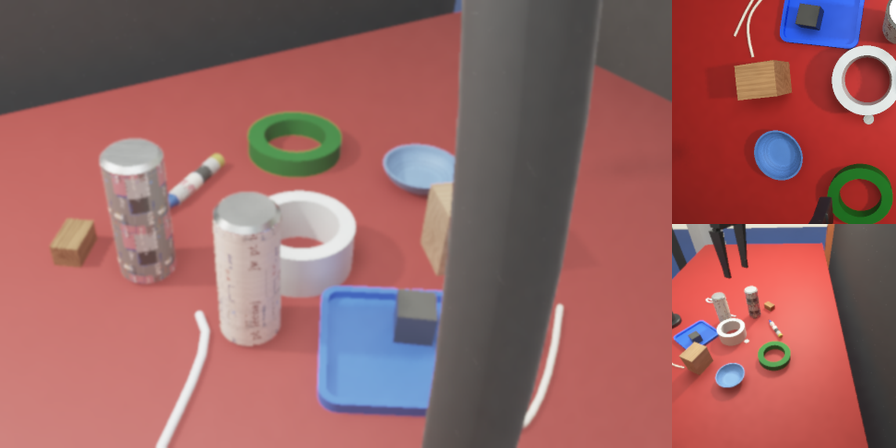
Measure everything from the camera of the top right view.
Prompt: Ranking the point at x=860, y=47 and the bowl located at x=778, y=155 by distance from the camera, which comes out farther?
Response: The bowl located at x=778, y=155 is further away.

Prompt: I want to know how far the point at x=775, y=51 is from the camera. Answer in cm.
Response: The camera is 47.1 cm from the point at x=775, y=51.

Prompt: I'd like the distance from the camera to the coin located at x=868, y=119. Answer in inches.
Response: Somewhere near 17.0 in.

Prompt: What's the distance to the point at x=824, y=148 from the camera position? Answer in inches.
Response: Roughly 18.3 in from the viewpoint.

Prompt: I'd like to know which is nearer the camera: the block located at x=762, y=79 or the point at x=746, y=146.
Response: The block located at x=762, y=79 is in front.

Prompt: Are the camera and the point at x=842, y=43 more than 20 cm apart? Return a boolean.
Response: True

